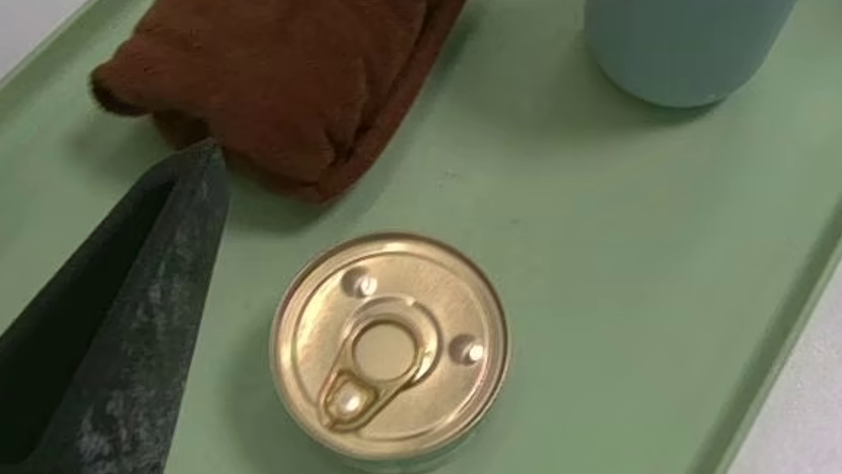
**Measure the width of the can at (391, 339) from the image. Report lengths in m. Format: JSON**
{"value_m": 0.065}

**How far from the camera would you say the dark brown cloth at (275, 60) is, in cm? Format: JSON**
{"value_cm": 27.1}

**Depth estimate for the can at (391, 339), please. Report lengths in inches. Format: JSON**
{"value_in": 10.3}

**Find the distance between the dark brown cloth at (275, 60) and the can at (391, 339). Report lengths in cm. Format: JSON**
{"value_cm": 8.7}

